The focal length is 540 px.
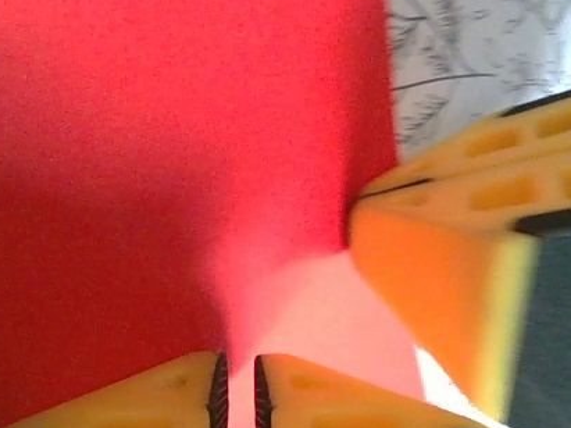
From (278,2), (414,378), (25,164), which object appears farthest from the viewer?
(414,378)

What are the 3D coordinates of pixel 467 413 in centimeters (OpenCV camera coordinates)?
(6.2, 6.8, 19.6)

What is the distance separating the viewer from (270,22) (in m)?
0.082

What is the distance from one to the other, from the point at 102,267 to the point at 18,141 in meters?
0.021

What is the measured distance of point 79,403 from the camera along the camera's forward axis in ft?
0.232

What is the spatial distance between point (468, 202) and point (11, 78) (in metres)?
0.071

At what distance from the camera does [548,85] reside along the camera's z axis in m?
0.163

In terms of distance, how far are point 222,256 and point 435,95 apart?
64 millimetres

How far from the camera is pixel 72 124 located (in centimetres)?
6.4

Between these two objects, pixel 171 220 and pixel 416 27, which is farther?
pixel 416 27

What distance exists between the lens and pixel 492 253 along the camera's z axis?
0.079m

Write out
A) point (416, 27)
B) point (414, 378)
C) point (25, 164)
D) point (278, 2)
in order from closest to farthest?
1. point (25, 164)
2. point (278, 2)
3. point (416, 27)
4. point (414, 378)

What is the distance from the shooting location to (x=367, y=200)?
0.106 meters

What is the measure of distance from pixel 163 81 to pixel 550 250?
0.056 meters

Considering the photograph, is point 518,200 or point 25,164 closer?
point 25,164

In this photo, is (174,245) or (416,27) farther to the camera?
(416,27)

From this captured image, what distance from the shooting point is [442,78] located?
12.2cm

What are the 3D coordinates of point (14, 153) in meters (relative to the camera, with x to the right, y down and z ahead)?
(-0.031, -0.007, 0.060)

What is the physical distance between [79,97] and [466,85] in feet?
0.316

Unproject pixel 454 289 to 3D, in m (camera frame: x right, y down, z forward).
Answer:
(0.026, 0.012, 0.088)

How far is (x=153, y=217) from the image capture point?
0.077 m

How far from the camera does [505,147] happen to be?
10.9 cm
